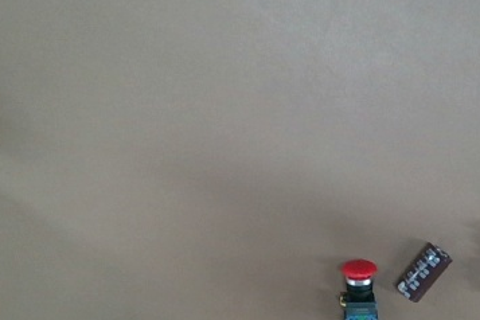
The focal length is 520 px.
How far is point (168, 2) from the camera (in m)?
0.541
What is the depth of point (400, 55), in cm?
53.8
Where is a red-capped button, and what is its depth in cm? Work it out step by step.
Pixel: (356, 270)
Endpoints: (342, 270), (377, 270)
Size in pixels = 377 - 342 = 35 px
Real size ≈ 3.7 cm
Depth = focal length * real size / size in pixels = 520 * 3.7 / 35 = 55.0 cm
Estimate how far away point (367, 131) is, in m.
0.555
